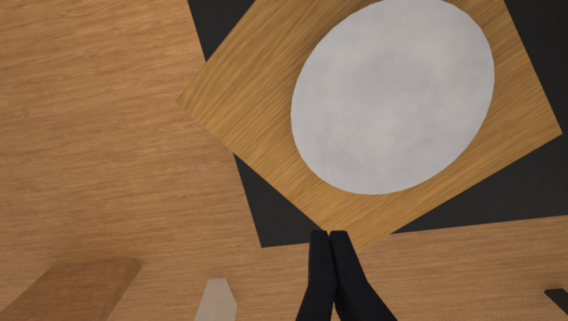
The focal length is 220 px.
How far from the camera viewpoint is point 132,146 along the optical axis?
1.258 meters

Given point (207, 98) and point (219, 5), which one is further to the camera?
point (207, 98)

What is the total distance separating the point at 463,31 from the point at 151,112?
129.4 cm

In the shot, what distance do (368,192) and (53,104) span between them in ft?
5.268

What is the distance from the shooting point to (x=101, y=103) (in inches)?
45.36

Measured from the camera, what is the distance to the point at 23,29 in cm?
100.6

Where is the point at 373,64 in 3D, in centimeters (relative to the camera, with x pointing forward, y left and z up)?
(27.6, -11.2, 12.0)

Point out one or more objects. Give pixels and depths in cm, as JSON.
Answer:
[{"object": "plate", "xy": [392, 95], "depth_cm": 29.2}]

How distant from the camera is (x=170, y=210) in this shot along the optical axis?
1459mm

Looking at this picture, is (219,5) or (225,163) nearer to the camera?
(219,5)

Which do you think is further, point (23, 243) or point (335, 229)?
point (23, 243)

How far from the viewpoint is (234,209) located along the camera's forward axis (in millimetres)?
1446

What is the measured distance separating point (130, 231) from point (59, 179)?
0.525 meters

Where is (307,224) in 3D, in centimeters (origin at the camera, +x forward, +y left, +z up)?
(40.1, -4.2, -11.6)

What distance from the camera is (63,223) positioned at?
1.530 m

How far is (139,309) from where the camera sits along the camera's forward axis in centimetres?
196.8

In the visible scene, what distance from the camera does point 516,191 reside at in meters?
0.361

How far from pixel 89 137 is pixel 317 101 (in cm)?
147.9
